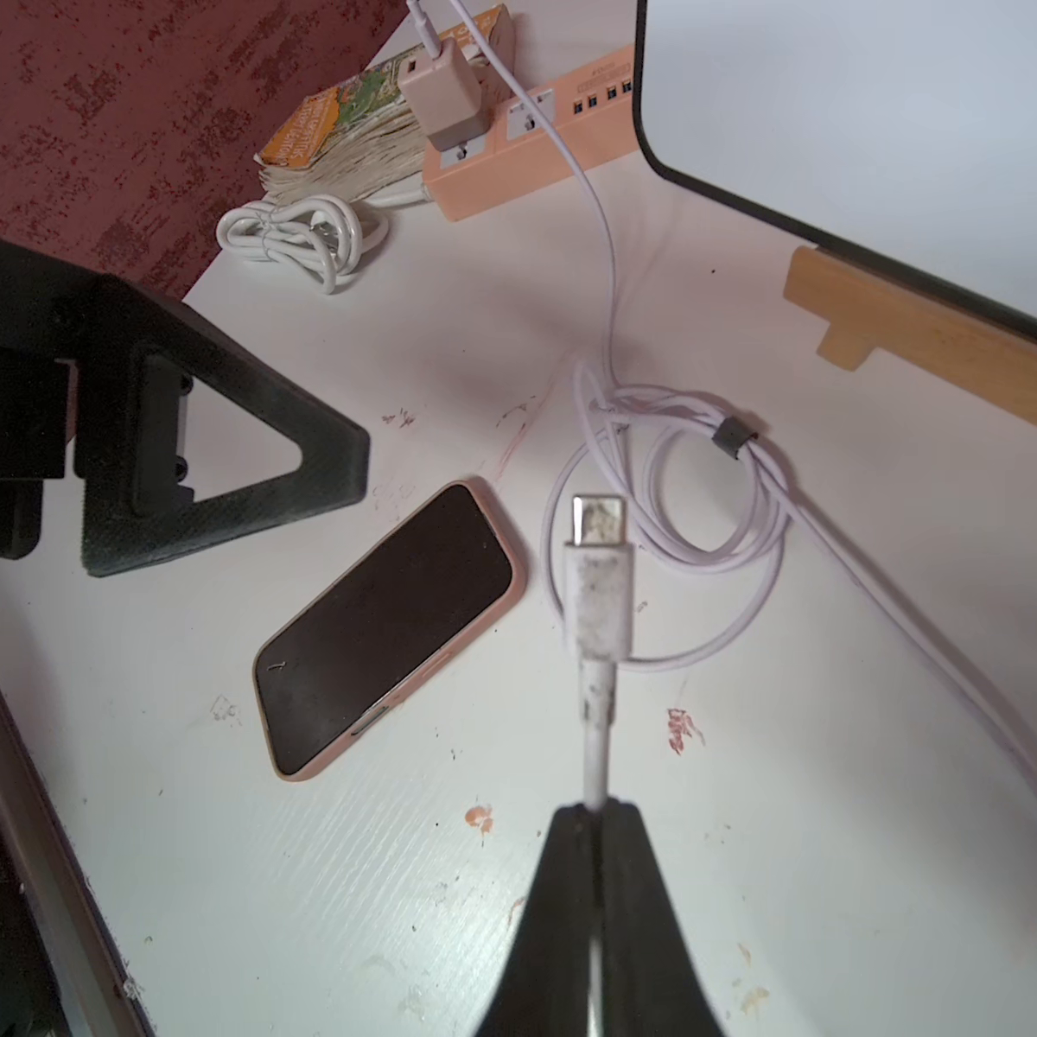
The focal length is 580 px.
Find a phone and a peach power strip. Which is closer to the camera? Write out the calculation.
Phone: pixel (435, 585), depth: about 28.6 cm
Peach power strip: pixel (505, 163), depth: about 37.9 cm
Depths: 28.6 < 37.9
Answer: phone
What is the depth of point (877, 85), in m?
0.191
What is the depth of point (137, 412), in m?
0.139
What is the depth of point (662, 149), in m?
0.268
